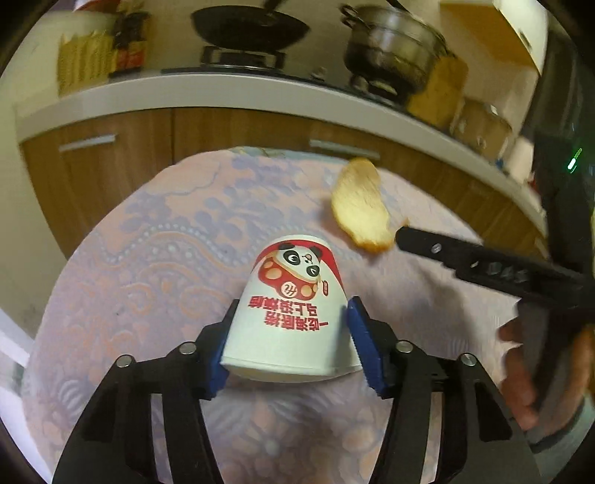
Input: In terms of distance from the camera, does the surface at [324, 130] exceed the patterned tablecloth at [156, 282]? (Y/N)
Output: Y.
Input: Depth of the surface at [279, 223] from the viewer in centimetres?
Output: ~20.7 centimetres.
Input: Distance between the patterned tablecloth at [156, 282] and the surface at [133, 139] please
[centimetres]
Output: ~30.5 centimetres.
